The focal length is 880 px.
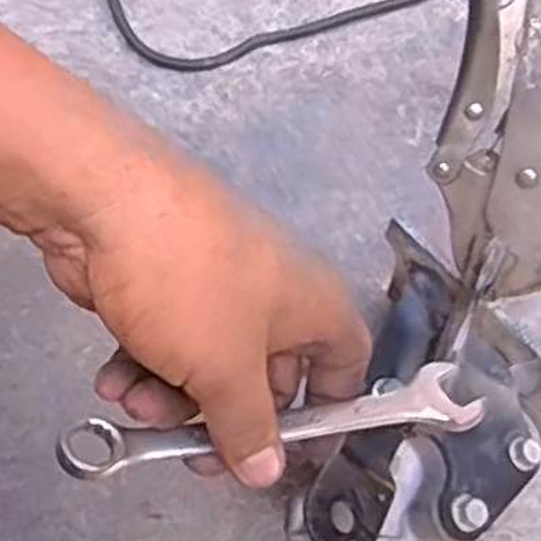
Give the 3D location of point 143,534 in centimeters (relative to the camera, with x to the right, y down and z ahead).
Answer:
(-8.1, 16.8, 55.7)

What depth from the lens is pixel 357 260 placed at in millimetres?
610

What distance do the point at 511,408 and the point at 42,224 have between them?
1.114 ft

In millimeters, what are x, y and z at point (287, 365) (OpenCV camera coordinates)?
(6, 35, 324)

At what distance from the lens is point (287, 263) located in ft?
0.891

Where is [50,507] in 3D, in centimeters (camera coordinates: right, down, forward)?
(-14.3, 15.3, 56.4)

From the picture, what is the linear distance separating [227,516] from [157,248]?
35.4 cm

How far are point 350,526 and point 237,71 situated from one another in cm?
35.5

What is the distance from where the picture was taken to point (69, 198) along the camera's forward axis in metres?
0.245

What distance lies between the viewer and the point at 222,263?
10.06 inches

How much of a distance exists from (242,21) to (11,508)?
38.0 cm

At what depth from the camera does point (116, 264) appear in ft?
0.818

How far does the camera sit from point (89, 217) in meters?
0.247

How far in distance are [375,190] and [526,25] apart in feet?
0.895

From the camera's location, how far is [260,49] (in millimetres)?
644

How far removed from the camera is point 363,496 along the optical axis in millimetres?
420

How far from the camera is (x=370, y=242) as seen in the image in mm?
616
